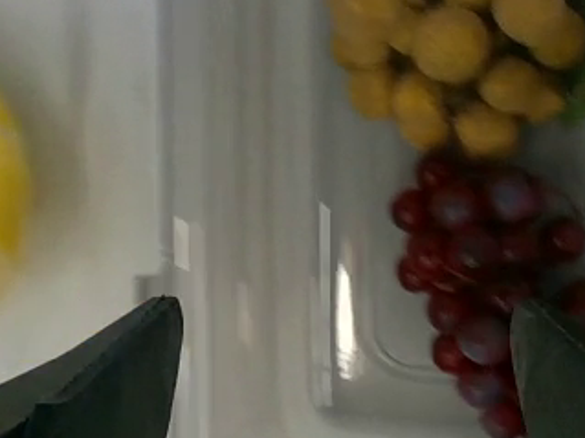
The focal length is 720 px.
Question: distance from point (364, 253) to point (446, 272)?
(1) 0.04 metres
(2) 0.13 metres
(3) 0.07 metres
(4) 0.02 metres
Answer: 3

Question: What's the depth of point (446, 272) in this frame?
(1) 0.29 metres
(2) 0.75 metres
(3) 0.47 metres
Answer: 1

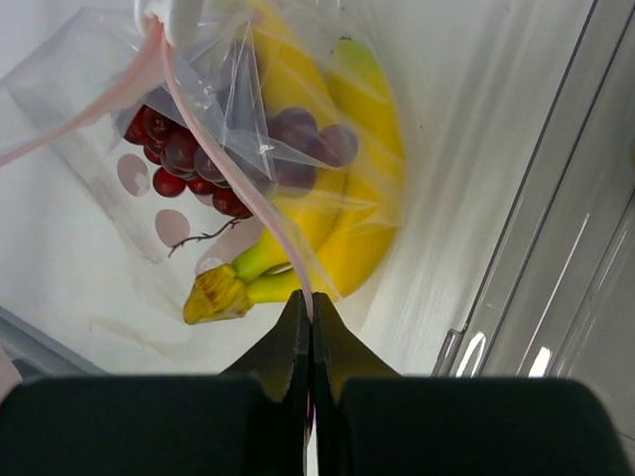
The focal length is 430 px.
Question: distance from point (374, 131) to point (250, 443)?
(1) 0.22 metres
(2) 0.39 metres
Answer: 1

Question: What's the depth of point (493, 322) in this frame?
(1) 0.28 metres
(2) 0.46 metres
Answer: 1

